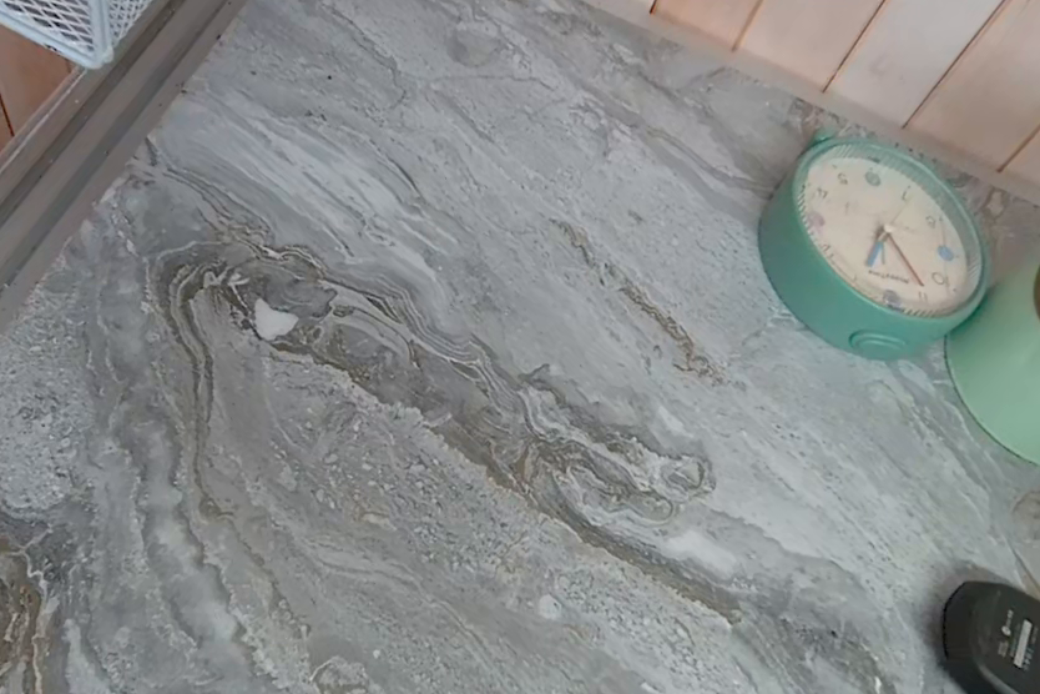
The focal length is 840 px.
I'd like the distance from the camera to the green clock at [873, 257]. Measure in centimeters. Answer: 45.7 cm.
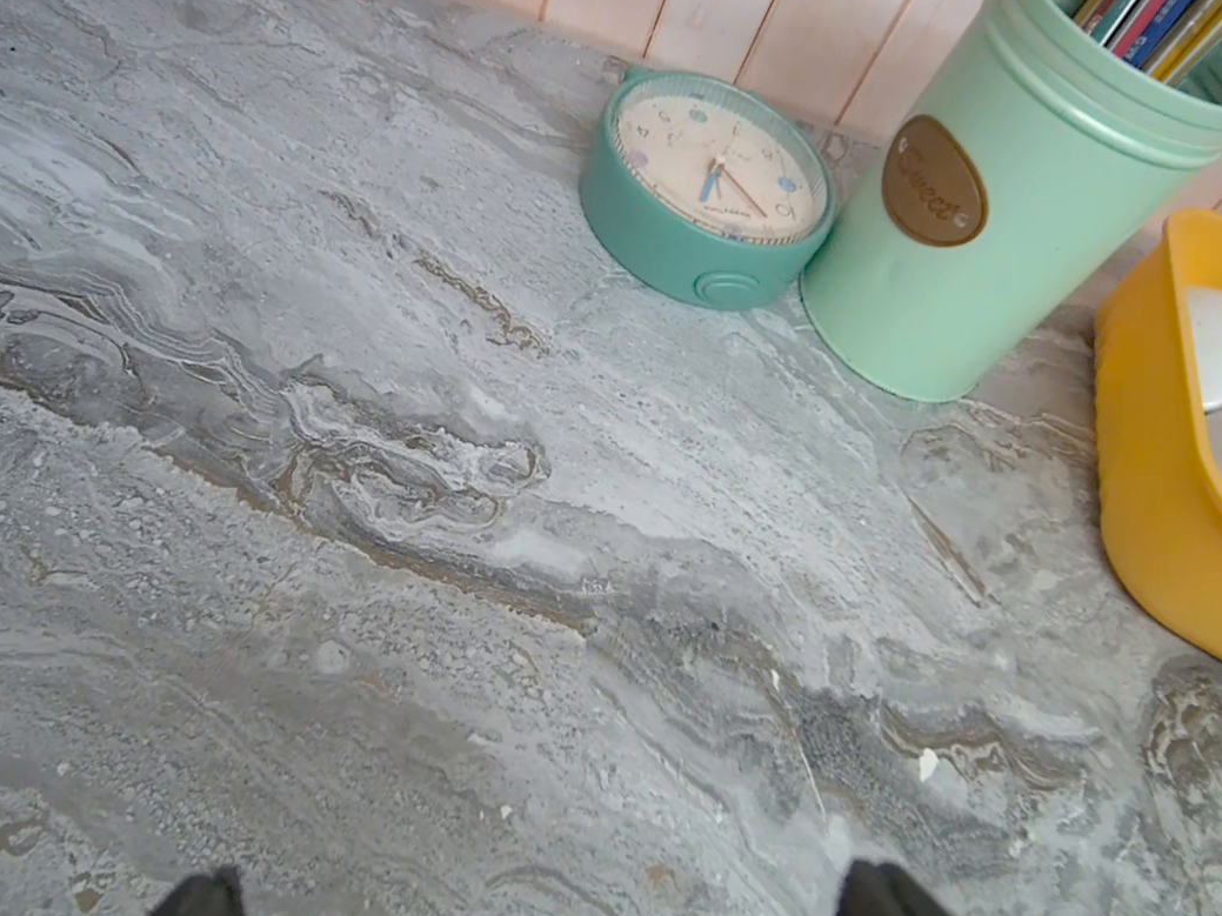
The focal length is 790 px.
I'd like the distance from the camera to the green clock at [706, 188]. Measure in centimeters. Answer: 36.6 cm.
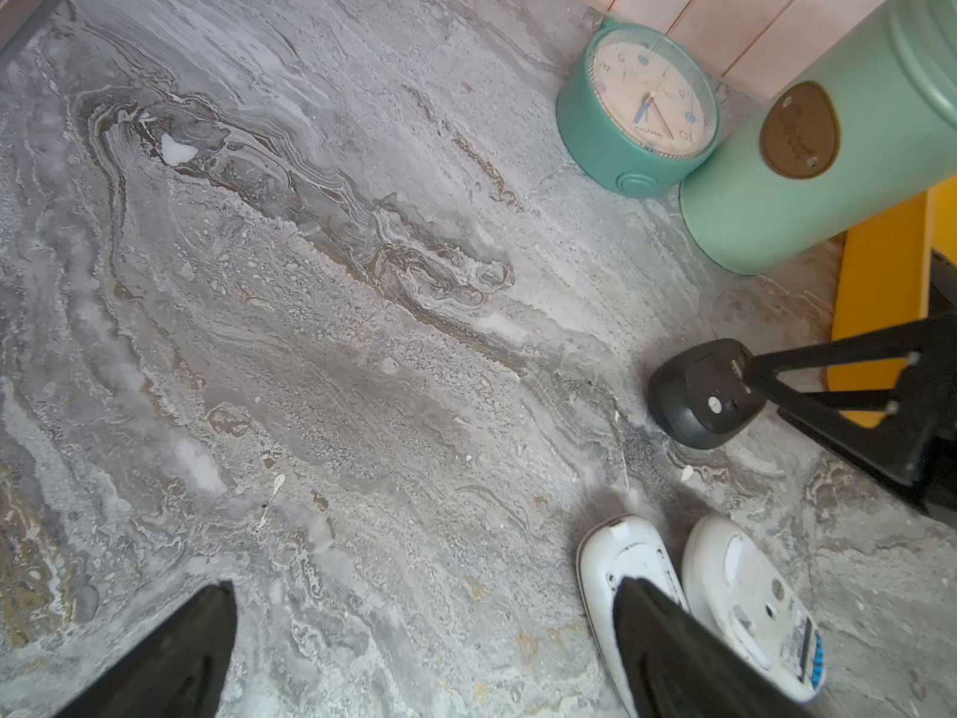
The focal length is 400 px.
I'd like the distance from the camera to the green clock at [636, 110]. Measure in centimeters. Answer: 29.8 cm.
